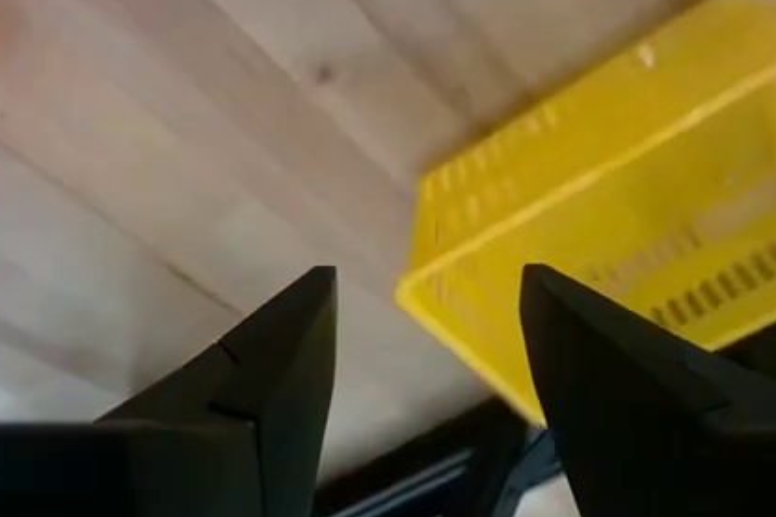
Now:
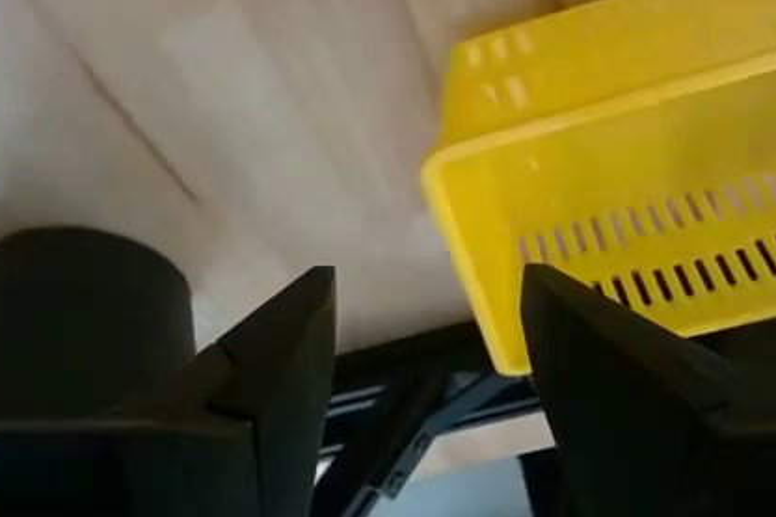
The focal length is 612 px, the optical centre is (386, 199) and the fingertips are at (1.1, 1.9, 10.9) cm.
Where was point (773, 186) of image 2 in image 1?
[740, 209]
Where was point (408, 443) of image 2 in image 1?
[498, 498]
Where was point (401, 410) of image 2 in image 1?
[488, 471]
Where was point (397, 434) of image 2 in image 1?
[487, 492]
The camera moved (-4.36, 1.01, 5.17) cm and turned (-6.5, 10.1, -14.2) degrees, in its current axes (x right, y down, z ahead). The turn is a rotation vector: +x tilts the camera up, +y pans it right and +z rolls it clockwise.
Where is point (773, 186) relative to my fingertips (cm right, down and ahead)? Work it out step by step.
In image 1: (740, 209)
Lens distortion: small
Corrected for the turn = (740, 209) rotated by (6.5, -10.1, 14.2) degrees = (605, 209)
Disparity in x = 605 - 773 = -168 px
Pixels from centre = 605 - 386 = 219 px
Depth = (focal length * move right - pixels from centre * move ahead) / disparity = (612 * (-4.36) - 219 * 5.17) / (-168) = (-2668.32 - 1132.23) / (-168) = -3800.55 / (-168) = 22.6 cm
Right of the camera ≈ 14.5 cm
Down from the camera ≈ -0.5 cm
From the fingertips = (right, down, depth) - fingertips = (14.5, -0.5, 22.6) - (1.1, 1.9, 10.9) = (13.4, -2.4, 11.7) cm
Between the fingers? no
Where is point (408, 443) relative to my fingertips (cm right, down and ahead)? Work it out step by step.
In image 1: (498, 498)
Lens distortion: small
Corrected for the turn = (498, 498) rotated by (6.5, -10.1, 14.2) degrees = (323, 419)
Disparity in x = 323 - 408 = -85 px
Pixels from centre = 323 - 386 = -63 px
Depth = (focal length * move right - pixels from centre * move ahead) / disparity = (612 * (-4.36) - (-63) * 5.17) / (-85) = (-2668.32 - (-325.71)) / (-85) = -2342.61 / (-85) = 27.6 cm
Right of the camera = (x - centre x) * depth / focal length = (408 - 386) * 27.6 / 612 = 1.0 cm
Down from the camera = (y - centre y) * depth / focal length = (443 - 199) * 27.6 / 612 = 11.0 cm
From the fingertips = (right, down, depth) - fingertips = (1.0, 11.0, 27.6) - (1.1, 1.9, 10.9) = (-0.1, 9.1, 16.7) cm
Between the fingers? no
